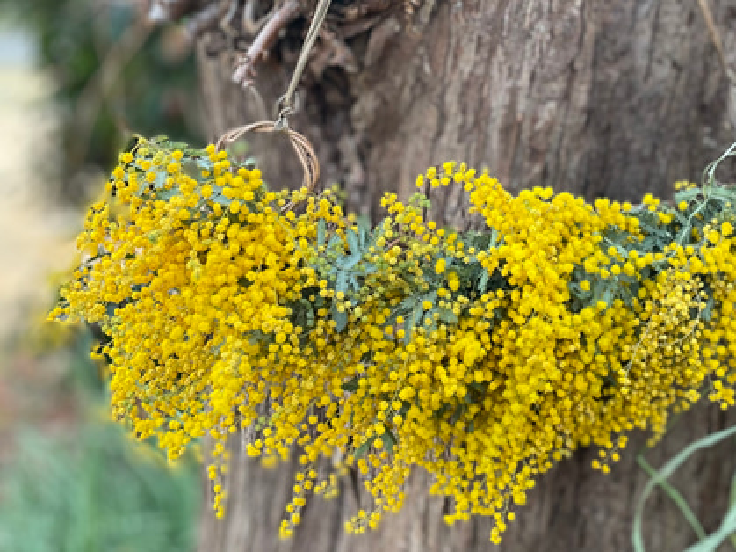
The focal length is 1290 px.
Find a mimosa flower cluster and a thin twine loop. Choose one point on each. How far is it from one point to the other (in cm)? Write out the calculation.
Mimosa flower cluster: at (413, 326), depth: about 52.7 cm
Thin twine loop: at (292, 139), depth: about 55.2 cm
Gap in the image plane: about 9.2 cm
Depth gap = 55.2 - 52.7 = 2.5 cm
Straight-line distance = sqrt(gap in the image plane^2 + depth gap^2) = sqrt(9.2^2 + 2.5^2) = 9.5 cm
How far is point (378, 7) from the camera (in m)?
0.627
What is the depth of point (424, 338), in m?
0.523
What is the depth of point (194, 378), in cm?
52.6
